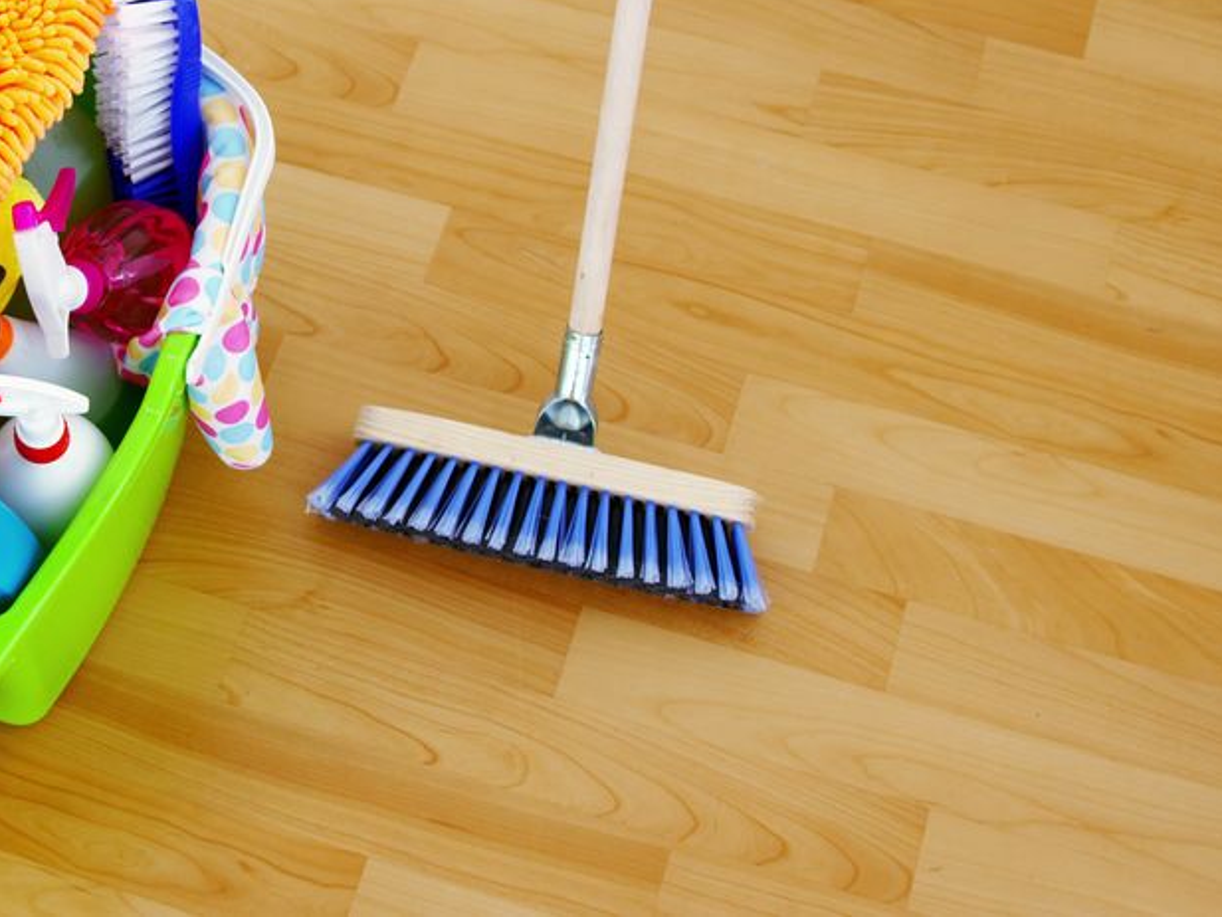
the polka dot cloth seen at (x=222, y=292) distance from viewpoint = 159 cm
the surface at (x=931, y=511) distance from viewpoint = 180 cm
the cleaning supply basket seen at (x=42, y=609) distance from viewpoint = 155 cm
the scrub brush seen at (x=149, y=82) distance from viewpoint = 162 cm
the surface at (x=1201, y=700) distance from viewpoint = 174 cm
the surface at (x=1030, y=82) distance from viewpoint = 194 cm
